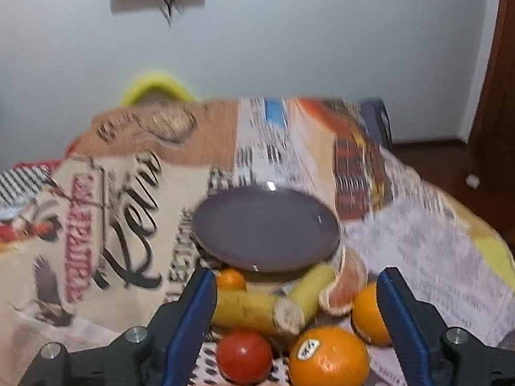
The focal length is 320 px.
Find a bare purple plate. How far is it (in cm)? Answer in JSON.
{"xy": [267, 228], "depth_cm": 41.8}
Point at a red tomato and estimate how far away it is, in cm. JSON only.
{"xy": [244, 353], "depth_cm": 22.8}
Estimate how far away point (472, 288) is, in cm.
34.4
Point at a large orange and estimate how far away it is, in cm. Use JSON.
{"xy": [327, 360], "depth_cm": 21.5}
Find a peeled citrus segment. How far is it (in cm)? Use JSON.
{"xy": [352, 277], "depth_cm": 32.7}
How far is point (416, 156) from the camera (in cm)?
203.1
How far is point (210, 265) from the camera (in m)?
0.354
